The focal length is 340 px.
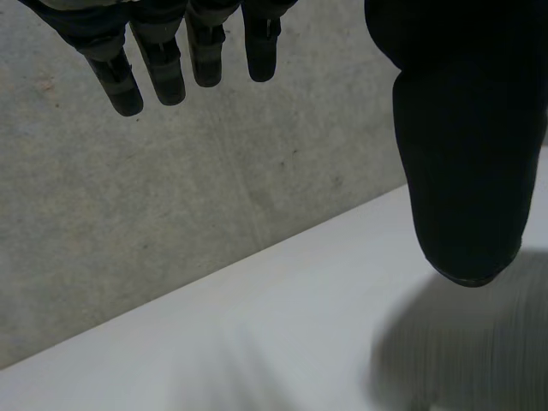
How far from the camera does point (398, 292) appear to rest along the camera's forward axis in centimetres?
40.2

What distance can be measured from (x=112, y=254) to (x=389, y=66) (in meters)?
0.716

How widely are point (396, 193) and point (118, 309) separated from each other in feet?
2.053

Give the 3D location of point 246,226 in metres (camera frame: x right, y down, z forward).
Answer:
(-0.058, 0.037, 0.686)

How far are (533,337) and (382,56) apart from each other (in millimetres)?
667

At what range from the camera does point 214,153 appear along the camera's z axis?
0.648 m

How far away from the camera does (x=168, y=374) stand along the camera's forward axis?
39.2 cm

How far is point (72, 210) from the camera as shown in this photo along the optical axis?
56.9 cm

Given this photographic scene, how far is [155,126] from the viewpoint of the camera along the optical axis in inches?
23.77

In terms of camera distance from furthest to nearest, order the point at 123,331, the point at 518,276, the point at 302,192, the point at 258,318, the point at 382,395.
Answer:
1. the point at 302,192
2. the point at 123,331
3. the point at 258,318
4. the point at 518,276
5. the point at 382,395

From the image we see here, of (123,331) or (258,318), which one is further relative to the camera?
(123,331)

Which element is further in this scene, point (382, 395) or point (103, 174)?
point (103, 174)

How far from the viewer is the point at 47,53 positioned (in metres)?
0.533

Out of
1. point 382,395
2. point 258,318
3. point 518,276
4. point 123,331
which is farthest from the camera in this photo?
point 123,331

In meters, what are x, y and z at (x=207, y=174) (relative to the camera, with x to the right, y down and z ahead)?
(-0.129, -0.066, 0.647)

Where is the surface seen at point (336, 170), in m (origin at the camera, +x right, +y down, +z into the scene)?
(0.138, -0.084, 0.751)

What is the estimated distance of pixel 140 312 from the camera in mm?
591

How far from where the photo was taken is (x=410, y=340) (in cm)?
32.3

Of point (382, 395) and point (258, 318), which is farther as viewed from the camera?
point (258, 318)

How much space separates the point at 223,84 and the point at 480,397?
0.601 m

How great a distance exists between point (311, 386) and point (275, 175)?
0.457 m

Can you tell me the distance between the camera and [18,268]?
0.549m

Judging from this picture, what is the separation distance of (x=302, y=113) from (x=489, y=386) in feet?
1.880
